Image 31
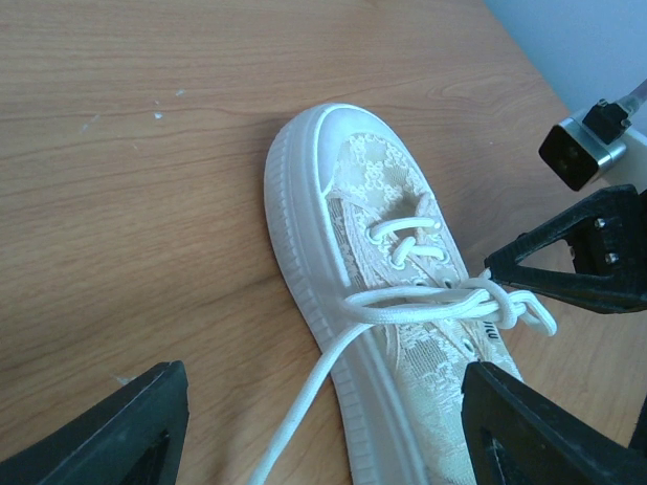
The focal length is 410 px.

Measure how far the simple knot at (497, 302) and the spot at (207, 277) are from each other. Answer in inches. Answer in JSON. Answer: {"result_in": 5.0}
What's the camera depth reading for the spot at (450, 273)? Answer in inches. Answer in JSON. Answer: {"result_in": 8.0}
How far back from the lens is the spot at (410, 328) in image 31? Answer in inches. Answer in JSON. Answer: {"result_in": 6.4}
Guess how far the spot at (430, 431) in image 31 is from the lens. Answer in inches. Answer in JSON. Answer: {"result_in": 5.8}
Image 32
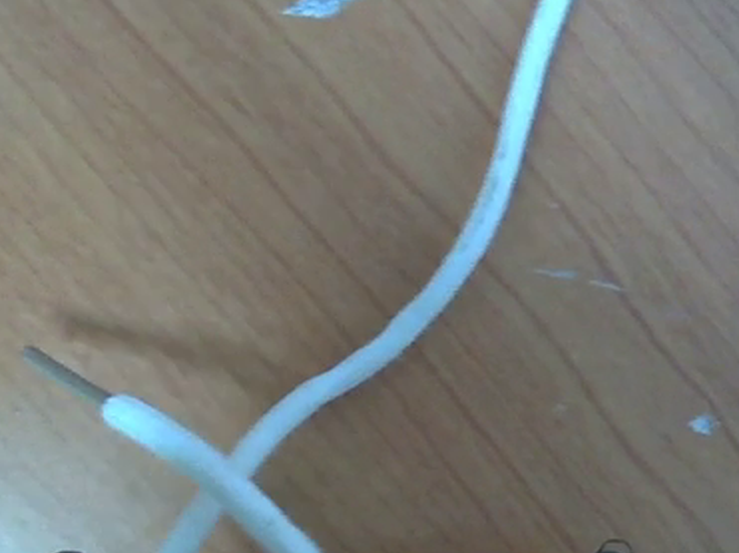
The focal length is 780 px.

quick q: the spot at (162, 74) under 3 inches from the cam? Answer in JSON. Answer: {"result": false}
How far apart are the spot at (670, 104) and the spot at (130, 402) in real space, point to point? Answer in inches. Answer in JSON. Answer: {"result_in": 4.2}
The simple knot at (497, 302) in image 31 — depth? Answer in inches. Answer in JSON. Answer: {"result_in": 6.7}
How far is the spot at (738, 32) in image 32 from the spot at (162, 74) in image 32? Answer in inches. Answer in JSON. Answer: {"result_in": 4.0}
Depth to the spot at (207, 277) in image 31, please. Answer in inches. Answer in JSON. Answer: {"result_in": 7.5}
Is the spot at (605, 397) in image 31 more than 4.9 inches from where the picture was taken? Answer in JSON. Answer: {"result": true}
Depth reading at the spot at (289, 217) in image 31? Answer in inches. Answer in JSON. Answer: {"result_in": 7.8}
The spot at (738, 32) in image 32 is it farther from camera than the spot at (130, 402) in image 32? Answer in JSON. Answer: {"result": true}
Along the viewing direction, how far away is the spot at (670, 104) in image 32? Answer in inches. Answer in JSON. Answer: {"result_in": 5.6}
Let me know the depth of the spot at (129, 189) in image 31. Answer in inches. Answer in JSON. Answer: {"result_in": 7.5}
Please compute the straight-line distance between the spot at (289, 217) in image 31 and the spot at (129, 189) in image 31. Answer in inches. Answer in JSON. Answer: {"result_in": 3.0}
